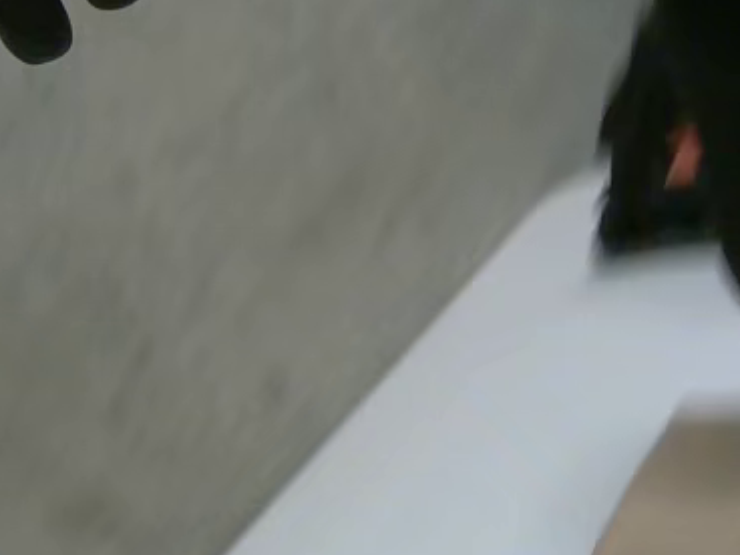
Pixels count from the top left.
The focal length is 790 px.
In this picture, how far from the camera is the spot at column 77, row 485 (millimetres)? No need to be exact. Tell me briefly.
593 mm, roughly.
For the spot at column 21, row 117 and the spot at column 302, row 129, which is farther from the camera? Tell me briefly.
The spot at column 302, row 129.
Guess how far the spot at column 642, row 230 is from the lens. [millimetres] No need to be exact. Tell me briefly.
Close to 617 mm.
